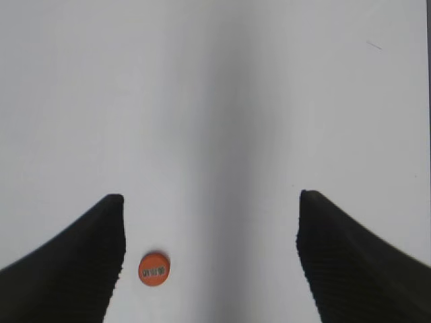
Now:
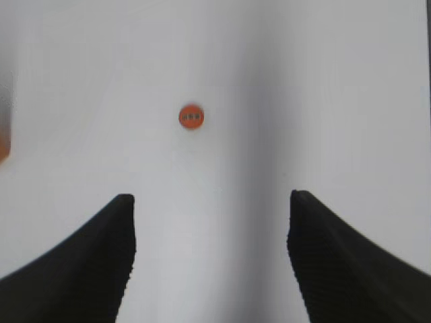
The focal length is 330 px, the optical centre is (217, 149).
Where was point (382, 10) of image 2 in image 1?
[383, 123]
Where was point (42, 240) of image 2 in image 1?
out of view
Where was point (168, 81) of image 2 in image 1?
hidden
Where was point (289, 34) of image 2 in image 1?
[273, 151]
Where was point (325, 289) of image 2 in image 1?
on the gripper
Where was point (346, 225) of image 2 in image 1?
on the gripper
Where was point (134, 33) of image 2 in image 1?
[76, 148]
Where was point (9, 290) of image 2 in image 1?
on the gripper
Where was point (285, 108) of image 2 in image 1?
[269, 244]
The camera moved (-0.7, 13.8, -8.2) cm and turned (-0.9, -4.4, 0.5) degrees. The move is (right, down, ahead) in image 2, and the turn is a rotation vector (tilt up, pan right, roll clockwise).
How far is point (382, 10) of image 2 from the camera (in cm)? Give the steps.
In image 1: (383, 123)
Lens distortion: small
Corrected for the turn = (383, 123) rotated by (0.9, 4.4, -0.5) degrees = (416, 115)
Parallax in y = 115 - 10 = 105 px
Pixels from centre = 115 - 149 = -34 px
Depth = (focal length * move down - pixels from centre * move ahead) / parallax = (330 * 13.8 - (-34) * (-8.2)) / 105 = (4554 - 278.8) / 105 = 4275.2 / 105 = 40.7 cm
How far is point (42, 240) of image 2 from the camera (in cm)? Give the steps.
In image 1: out of view, so can't triangulate
Depth by eye ≈ 39.8 cm
